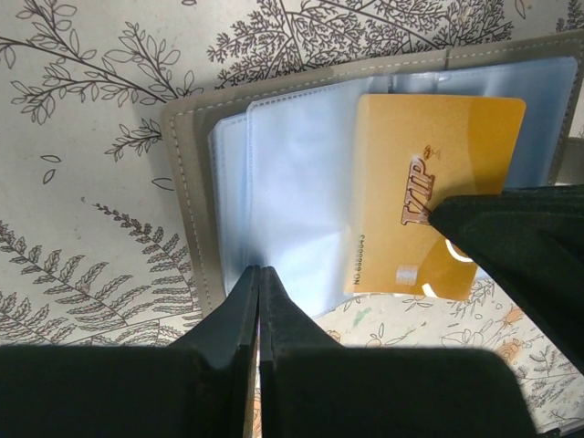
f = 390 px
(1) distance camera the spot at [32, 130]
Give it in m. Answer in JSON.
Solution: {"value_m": 0.103}
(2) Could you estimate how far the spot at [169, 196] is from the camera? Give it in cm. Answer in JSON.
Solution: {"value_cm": 12.8}
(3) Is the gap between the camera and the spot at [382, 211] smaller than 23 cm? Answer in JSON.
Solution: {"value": true}
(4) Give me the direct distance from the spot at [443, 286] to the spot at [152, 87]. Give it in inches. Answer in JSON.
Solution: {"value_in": 5.4}
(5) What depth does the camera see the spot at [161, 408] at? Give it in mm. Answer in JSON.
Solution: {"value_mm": 30}
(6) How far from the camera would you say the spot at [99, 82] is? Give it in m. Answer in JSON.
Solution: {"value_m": 0.105}
